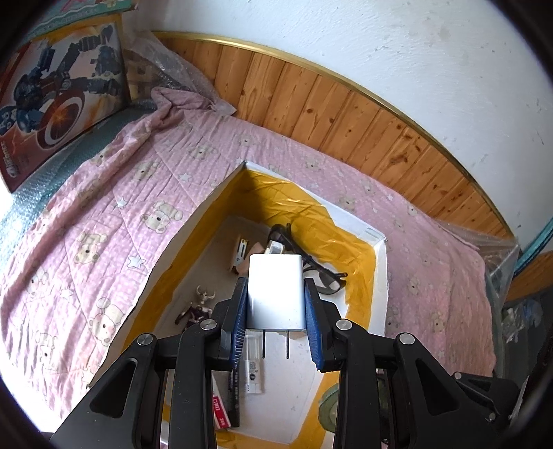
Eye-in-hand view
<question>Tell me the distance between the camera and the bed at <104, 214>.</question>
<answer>0.274 meters</answer>
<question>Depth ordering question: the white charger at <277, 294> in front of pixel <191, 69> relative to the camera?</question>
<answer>yes</answer>
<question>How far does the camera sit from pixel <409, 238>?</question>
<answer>0.504 meters</answer>
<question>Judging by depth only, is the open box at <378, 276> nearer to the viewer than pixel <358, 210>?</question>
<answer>yes</answer>
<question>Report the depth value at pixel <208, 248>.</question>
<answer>0.300 meters</answer>
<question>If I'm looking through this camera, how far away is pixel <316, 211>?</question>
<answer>0.288 meters</answer>
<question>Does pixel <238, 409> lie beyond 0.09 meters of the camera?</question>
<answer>yes</answer>
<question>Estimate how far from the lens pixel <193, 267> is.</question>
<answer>0.269 meters</answer>
